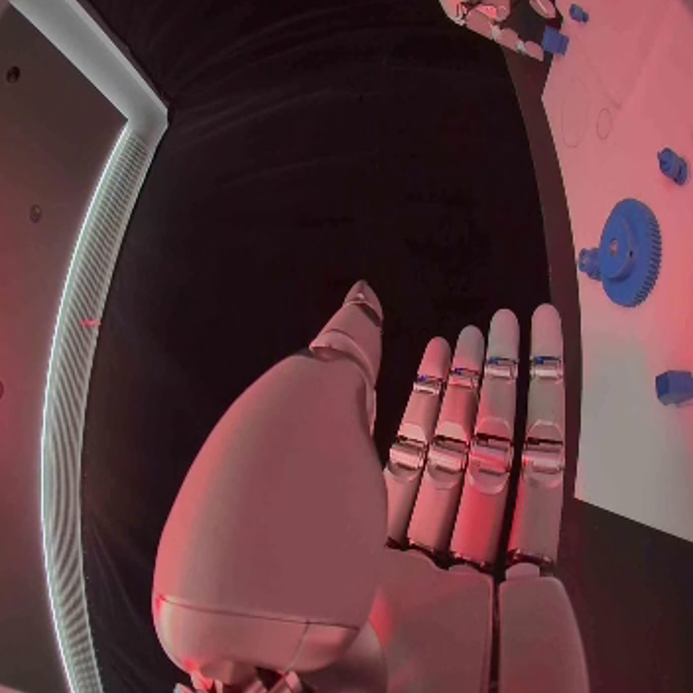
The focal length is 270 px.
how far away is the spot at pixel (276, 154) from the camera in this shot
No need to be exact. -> Approx. 83 centimeters
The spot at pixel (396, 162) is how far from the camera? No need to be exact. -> Approx. 70 centimeters
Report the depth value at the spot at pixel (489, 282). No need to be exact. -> Approx. 58 centimeters
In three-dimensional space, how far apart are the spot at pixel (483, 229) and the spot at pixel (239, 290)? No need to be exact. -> Approx. 68 centimeters
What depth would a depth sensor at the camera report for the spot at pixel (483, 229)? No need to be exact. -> Approx. 61 centimeters
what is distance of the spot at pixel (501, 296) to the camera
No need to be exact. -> Approx. 57 centimeters
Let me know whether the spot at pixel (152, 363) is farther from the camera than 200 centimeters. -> No
